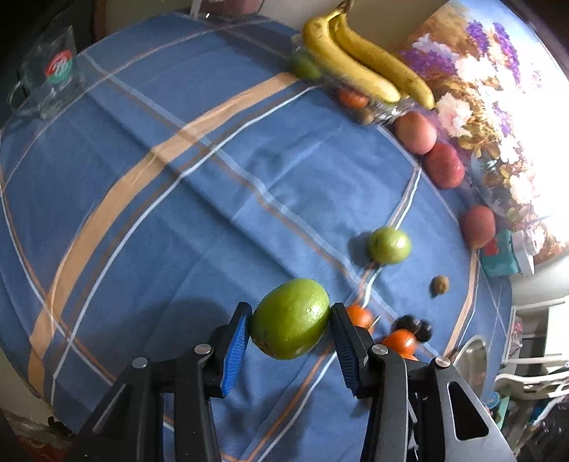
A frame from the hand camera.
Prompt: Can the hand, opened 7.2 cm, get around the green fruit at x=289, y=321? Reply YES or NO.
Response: YES

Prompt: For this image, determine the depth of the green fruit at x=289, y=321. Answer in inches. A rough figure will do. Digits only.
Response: 4

